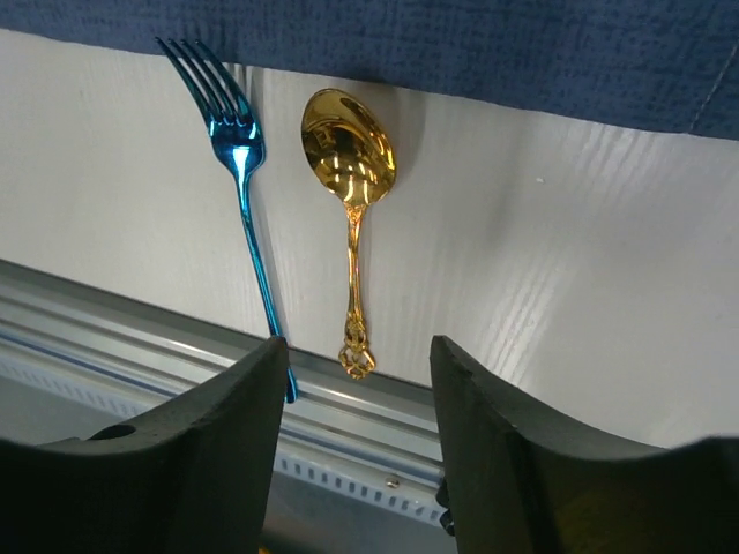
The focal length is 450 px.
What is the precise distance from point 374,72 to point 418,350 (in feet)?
0.44

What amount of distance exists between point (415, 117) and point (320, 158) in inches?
1.39

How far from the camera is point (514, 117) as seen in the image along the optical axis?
5.68 inches

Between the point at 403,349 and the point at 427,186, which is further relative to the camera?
the point at 403,349

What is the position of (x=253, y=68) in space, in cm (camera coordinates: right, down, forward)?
(-4.1, -7.5, 15.9)

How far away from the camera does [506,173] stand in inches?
6.19

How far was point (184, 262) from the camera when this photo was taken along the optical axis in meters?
0.24

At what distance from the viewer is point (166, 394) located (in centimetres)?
33.5

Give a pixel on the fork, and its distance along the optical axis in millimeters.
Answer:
[244,196], 193 millimeters

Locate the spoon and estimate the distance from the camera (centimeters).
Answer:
[351, 207], 17.7 centimeters

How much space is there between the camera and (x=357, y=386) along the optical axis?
27.0 cm

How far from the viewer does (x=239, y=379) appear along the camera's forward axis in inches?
4.05

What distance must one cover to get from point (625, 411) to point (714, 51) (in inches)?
6.29

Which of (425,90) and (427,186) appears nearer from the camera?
(425,90)

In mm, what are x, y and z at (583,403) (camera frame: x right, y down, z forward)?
(105, 60, 219)

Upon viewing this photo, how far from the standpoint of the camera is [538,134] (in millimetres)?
145

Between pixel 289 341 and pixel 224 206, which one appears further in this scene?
pixel 289 341

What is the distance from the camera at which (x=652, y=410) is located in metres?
0.21

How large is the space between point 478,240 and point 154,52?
140 millimetres
